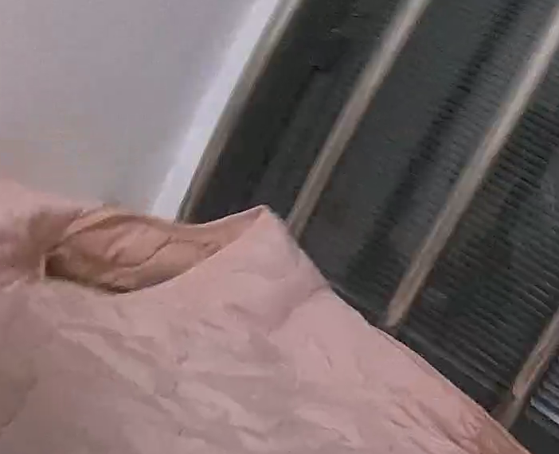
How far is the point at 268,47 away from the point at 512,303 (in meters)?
0.363

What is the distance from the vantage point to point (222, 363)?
0.416 metres

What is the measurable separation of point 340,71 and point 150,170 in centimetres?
27.5

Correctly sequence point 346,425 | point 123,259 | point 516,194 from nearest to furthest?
point 346,425 < point 123,259 < point 516,194

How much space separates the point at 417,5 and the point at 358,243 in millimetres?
251

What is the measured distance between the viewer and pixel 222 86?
0.767 m

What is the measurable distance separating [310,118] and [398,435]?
39.4cm

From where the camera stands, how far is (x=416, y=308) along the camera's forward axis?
0.535 metres

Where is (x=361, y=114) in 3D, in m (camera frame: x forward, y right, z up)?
(0.564, 0.075, 0.111)

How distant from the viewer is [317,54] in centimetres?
67.7

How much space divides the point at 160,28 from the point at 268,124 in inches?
7.00

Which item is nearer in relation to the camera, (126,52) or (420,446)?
(420,446)

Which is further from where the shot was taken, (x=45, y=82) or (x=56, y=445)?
(x=45, y=82)

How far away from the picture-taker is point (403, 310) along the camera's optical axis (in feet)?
1.746

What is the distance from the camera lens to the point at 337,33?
0.680 metres

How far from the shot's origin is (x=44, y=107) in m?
0.607

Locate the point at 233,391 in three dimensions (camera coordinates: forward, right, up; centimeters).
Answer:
(39.1, -3.2, -11.0)

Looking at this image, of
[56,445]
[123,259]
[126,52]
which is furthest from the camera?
[126,52]

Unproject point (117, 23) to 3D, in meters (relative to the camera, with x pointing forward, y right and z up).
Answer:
(0.624, -0.182, 0.236)

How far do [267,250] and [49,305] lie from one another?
18.9 centimetres

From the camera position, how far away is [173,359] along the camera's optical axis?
39.6 cm

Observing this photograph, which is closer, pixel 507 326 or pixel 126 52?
pixel 507 326

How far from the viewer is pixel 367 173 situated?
24.16 inches
